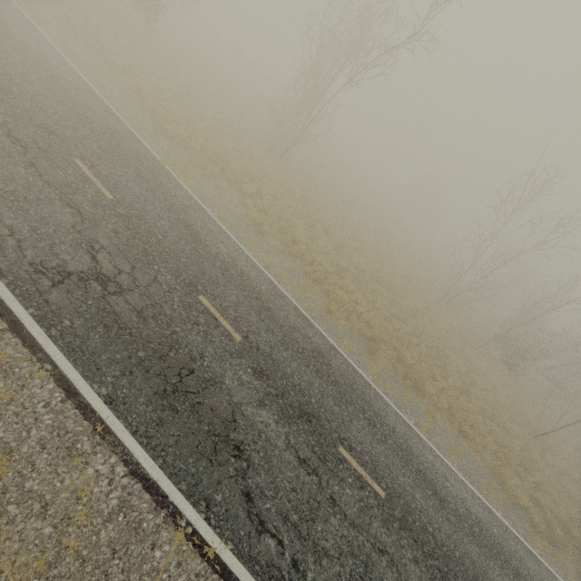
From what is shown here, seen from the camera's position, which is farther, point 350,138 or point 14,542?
point 350,138

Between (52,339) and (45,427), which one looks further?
(52,339)

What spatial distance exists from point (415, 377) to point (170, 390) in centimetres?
1082

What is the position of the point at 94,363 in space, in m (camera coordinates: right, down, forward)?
(-3.94, 1.47, 5.86)

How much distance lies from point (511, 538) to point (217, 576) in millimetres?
11187

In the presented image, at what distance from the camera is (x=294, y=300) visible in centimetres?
1184

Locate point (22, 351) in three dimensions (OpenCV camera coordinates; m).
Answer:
(-4.97, 1.14, 5.39)

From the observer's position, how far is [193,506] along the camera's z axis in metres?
5.37

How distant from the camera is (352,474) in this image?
308 inches

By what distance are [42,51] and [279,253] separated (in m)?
12.6

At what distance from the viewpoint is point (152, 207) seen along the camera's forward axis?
977 centimetres

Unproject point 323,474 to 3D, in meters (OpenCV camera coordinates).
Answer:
(0.83, 4.62, 7.29)

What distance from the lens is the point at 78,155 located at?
9188 millimetres

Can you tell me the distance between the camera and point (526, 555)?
33.6 feet

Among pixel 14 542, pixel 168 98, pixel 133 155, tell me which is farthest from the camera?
pixel 168 98

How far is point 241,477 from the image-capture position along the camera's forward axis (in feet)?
20.1

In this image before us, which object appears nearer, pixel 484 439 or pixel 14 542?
pixel 14 542

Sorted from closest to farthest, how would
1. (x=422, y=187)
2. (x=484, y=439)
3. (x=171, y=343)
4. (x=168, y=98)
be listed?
(x=171, y=343)
(x=484, y=439)
(x=168, y=98)
(x=422, y=187)

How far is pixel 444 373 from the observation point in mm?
15719
